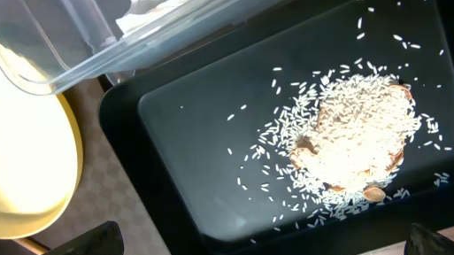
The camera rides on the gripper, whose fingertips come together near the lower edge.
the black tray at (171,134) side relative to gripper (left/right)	left
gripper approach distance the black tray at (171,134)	0.159 m
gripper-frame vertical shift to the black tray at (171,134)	0.026 m down
